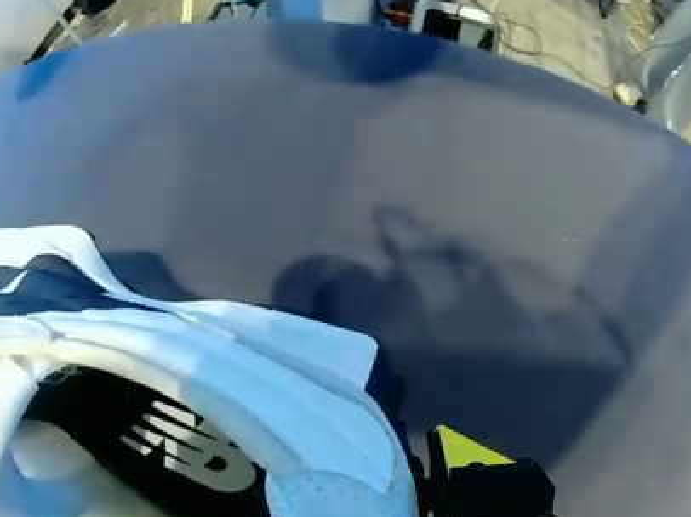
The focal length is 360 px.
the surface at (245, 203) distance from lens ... 9.4 in
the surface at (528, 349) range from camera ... 8.4 in
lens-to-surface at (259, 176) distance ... 9.6 in
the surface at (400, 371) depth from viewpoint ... 8.4 in
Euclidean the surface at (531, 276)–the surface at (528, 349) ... 2.0 in
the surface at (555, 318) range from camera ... 8.5 in
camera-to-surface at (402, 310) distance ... 8.7 in
